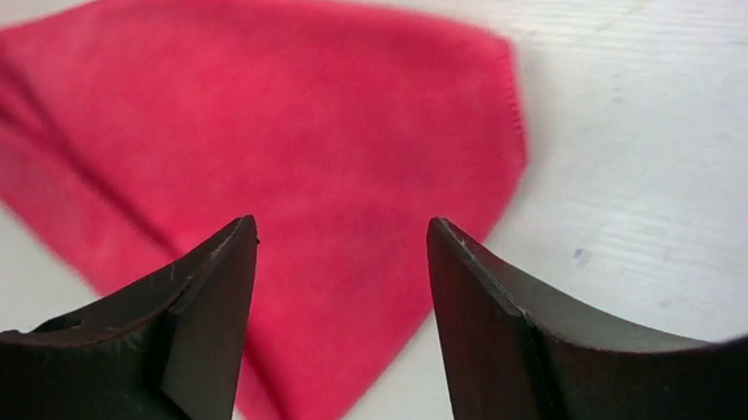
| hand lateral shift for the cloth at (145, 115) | 11 cm to the left |
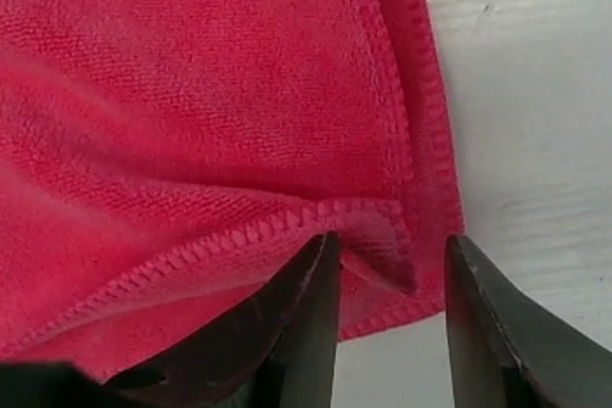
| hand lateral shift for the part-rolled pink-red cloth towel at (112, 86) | 7 cm to the left |
